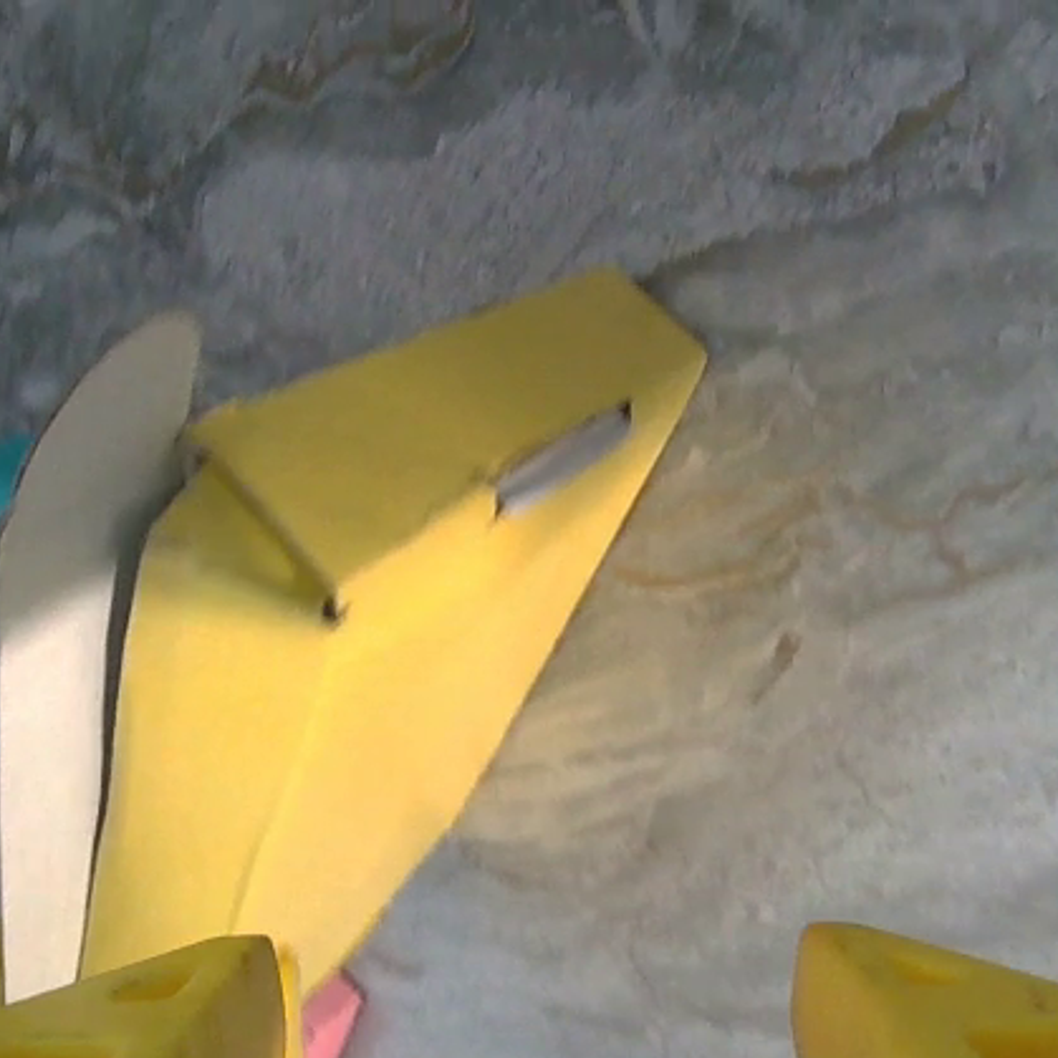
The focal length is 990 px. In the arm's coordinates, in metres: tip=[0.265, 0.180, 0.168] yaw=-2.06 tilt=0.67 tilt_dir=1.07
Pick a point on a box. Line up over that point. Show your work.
Box: at (374, 584)
Going straight down, the gripper lands at: (992, 523)
Error right in the picture: about -0.048 m
Error up in the picture: about 0.018 m, after correcting for the viewing angle (in raw pixels, the point is below the landing spot)
Picture right, in the arm's axes = (cos(yaw), sin(yaw)) = (cos(-2.06), sin(-2.06)) = (-0.470, -0.883)
Picture up, in the arm's axes = (-sin(yaw), cos(yaw)) = (0.883, -0.470)
Move = error right * picture right + error up * picture up = -0.048 * (-0.470, -0.883) + 0.018 * (0.883, -0.470) = (0.038, 0.034) m
Goal = tip + move = (0.265, 0.180) + (0.038, 0.034) = (0.303, 0.214) m
Distance to move = sqrt(0.038^2 + 0.034^2) = 0.051 m
Lined up before moving (within 0.02 m)? 0.051 >= 0.02, so no
